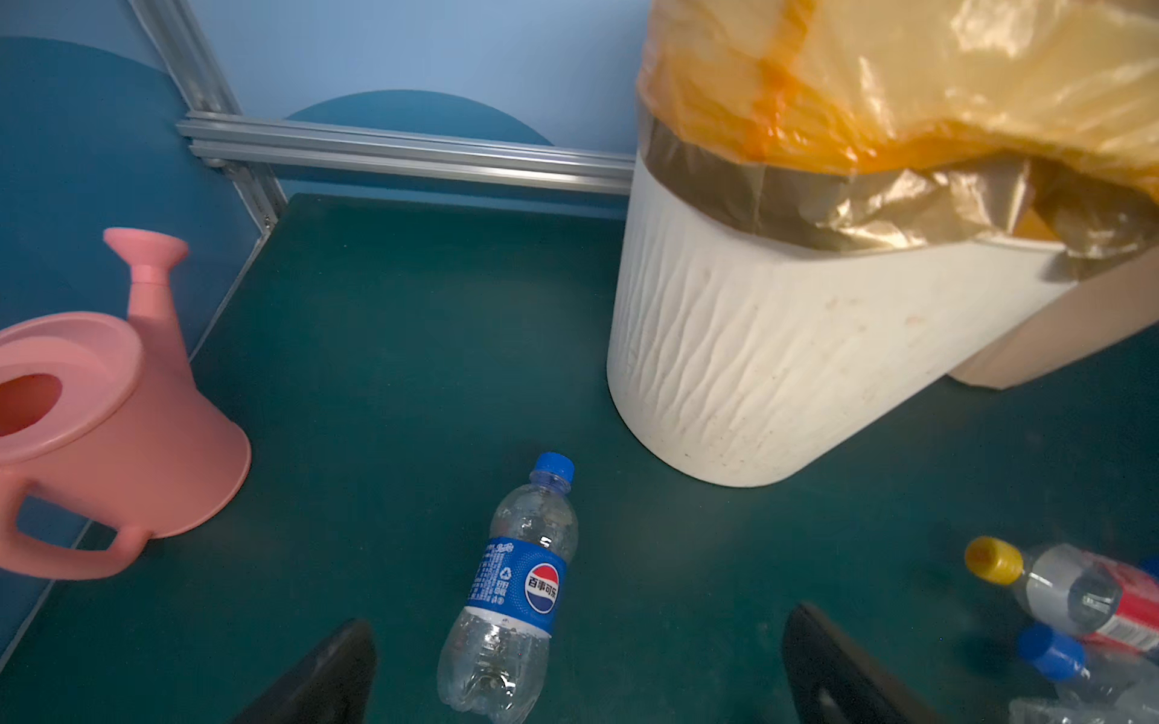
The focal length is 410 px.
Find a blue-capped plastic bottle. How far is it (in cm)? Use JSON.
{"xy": [492, 662], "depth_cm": 22.5}
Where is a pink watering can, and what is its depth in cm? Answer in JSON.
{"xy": [118, 443], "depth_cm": 22.6}
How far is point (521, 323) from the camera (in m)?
0.424
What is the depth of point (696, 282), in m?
0.221
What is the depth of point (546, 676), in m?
0.269
